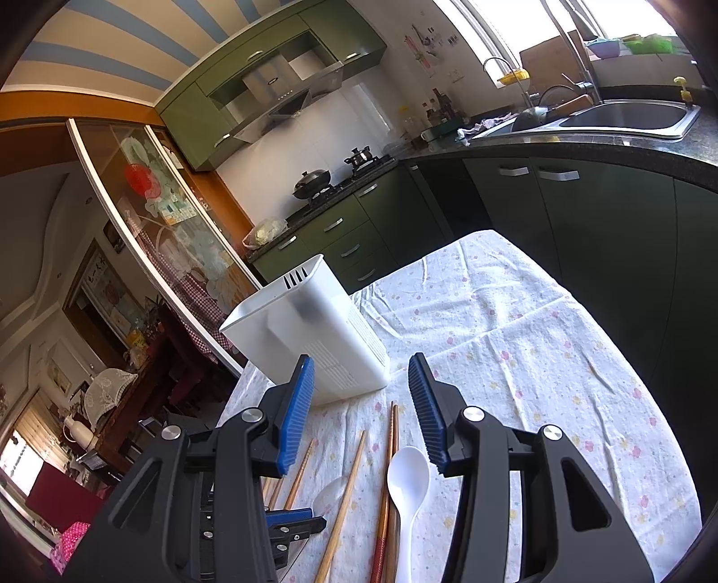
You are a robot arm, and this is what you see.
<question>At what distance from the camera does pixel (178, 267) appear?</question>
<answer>120 cm.</answer>
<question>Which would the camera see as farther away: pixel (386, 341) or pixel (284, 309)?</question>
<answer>Pixel (386, 341).</answer>
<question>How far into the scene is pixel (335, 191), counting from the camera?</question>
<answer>191 cm.</answer>
